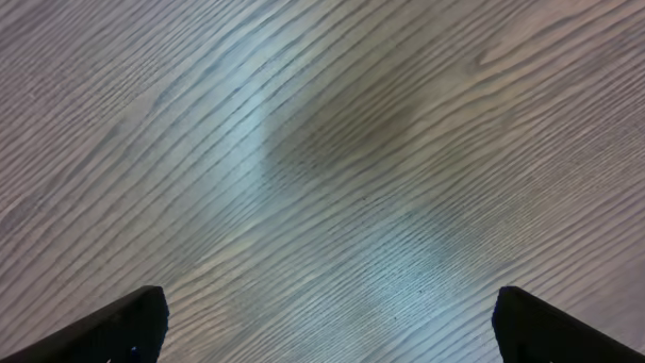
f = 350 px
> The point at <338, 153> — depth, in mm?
268 mm
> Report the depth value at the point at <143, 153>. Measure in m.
0.262 m
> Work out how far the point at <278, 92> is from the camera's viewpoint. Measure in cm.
25.5 cm
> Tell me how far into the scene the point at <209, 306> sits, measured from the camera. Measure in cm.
29.6 cm
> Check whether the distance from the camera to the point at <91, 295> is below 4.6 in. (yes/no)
no
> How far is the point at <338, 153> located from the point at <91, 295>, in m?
0.239 m
